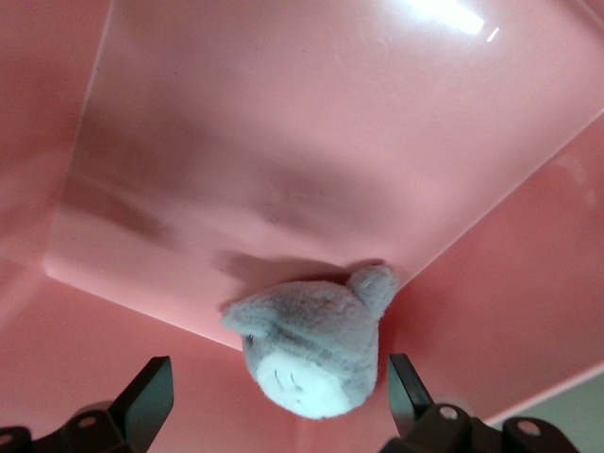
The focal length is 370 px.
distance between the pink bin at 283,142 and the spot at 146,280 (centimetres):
14.4
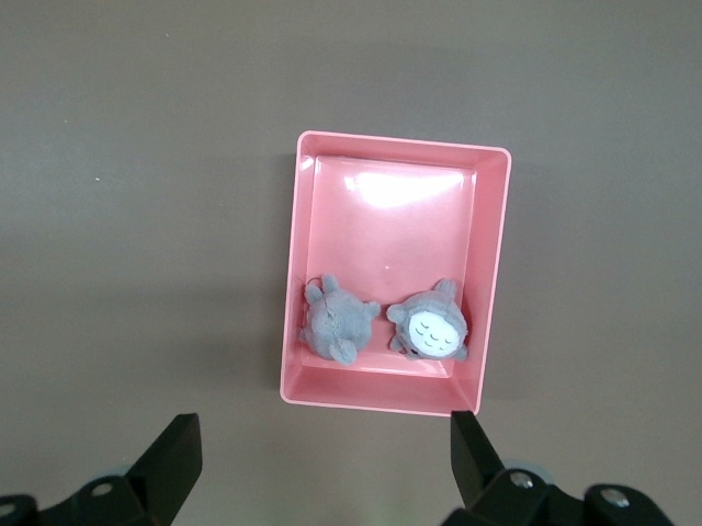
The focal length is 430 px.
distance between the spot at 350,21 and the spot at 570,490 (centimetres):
73.2
